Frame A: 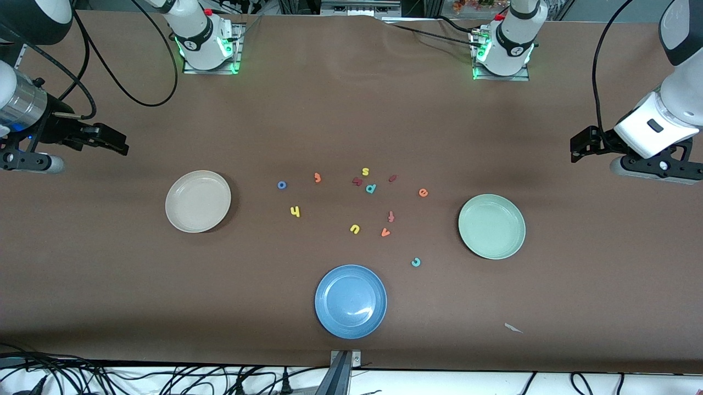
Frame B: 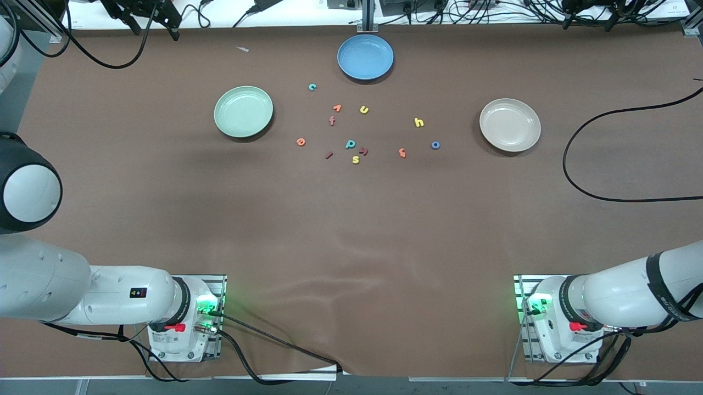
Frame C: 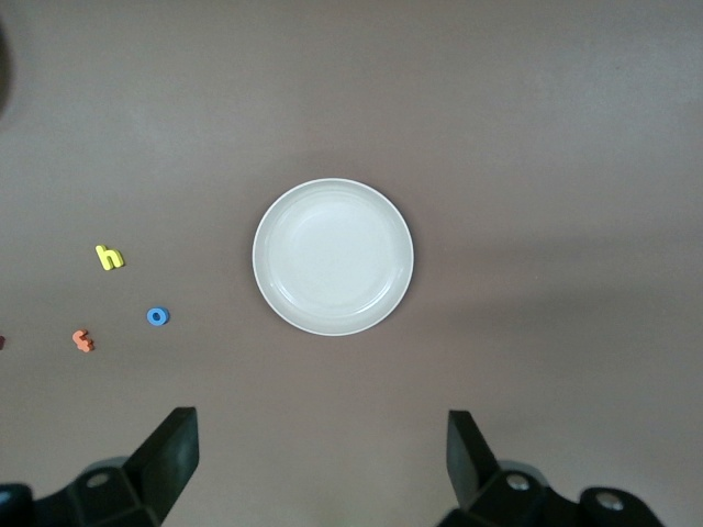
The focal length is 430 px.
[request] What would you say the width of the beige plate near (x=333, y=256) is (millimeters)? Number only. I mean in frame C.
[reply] 200
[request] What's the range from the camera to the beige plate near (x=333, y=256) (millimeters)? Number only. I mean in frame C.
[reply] 542
